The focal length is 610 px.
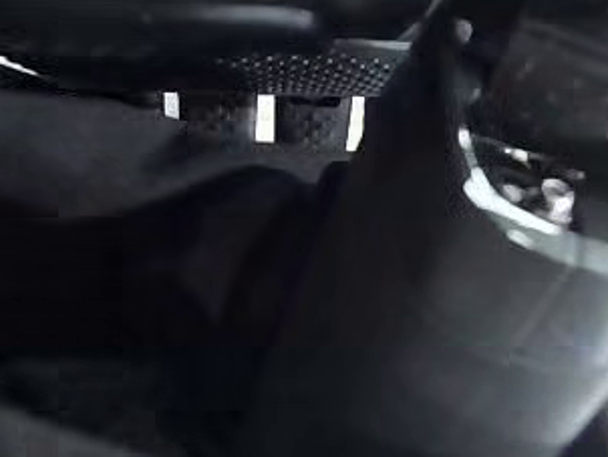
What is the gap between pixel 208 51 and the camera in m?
0.078

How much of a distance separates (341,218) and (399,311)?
0.53 inches

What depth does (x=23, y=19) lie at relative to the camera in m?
0.067

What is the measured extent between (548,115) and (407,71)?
1.7cm

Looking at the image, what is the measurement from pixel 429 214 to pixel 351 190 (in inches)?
0.50

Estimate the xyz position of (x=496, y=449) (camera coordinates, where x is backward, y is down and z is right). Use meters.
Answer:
(-0.076, 0.027, 0.023)

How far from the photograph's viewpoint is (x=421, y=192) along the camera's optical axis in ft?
0.219

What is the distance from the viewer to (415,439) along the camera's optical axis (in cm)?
7.5

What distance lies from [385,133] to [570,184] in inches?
0.90

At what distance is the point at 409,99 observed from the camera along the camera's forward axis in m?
0.071

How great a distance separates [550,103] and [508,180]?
10 mm

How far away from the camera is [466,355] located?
7.0 cm

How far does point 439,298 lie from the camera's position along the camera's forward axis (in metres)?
0.068

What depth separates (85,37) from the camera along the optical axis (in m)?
0.070

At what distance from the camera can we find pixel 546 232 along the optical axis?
6.3cm

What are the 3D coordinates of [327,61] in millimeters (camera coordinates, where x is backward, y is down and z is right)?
(-85, -24, 3)

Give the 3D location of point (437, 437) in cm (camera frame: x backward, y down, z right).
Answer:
(-7.5, 2.5, 1.6)
